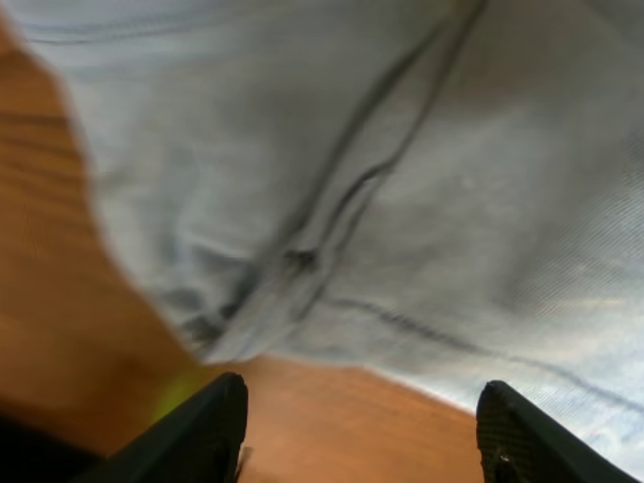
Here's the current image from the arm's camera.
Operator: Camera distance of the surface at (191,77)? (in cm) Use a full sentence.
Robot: In this image, the depth of the surface at (191,77) is roughly 10.0 centimetres.
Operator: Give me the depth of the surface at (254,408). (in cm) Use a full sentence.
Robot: As far as I can tell, the surface at (254,408) is 17.4 centimetres from the camera.
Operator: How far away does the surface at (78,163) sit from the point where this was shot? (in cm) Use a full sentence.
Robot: The estimated depth of the surface at (78,163) from the camera is 12.2 centimetres.
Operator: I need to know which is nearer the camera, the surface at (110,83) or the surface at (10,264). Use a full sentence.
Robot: Looking at the surface at (110,83) and the surface at (10,264), what sits nearer the lens is the surface at (110,83).
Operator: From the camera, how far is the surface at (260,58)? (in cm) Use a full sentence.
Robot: The camera sees the surface at (260,58) at a depth of 9.4 centimetres.
